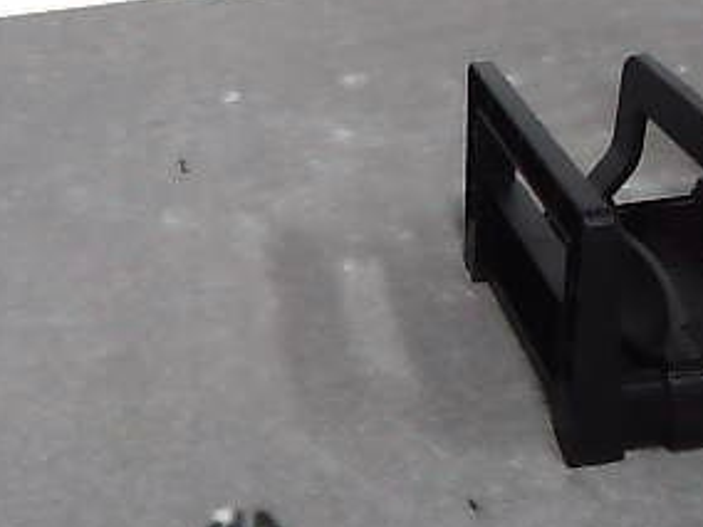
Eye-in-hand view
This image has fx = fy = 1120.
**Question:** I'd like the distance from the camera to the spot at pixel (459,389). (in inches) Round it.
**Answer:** In camera coordinates, the spot at pixel (459,389) has a depth of 14 inches.

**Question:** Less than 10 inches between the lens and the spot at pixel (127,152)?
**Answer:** no

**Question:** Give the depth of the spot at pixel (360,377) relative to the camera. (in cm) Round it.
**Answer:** From where the picture was taken, the spot at pixel (360,377) is about 37 centimeters away.

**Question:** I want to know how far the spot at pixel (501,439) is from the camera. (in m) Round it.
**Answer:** The z-distance from the camera to the spot at pixel (501,439) is 0.34 meters.

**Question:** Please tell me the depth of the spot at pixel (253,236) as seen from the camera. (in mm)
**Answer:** The camera sees the spot at pixel (253,236) at a depth of 463 millimeters.

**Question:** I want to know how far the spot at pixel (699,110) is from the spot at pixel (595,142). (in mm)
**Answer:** Measured point to point, the spot at pixel (699,110) and the spot at pixel (595,142) are 176 millimeters apart.

